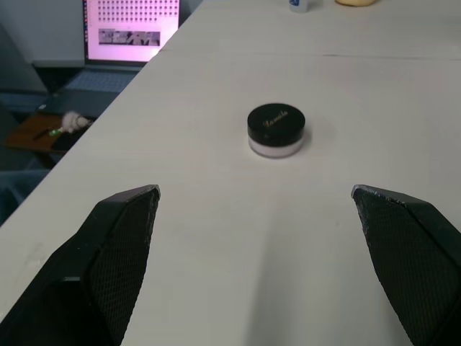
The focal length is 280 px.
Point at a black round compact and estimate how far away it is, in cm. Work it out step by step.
Pixel: (276, 124)
Edge pixels: (248, 130), (303, 130)
Apparent span = 303 - 248 = 55 px
Physical span ≈ 5.1 cm
Depth = focal length · physical span / apparent span = 280 · 5.1 / 55 = 26.0 cm
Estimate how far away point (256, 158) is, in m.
0.272
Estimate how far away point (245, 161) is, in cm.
27.1
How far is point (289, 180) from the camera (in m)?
0.249
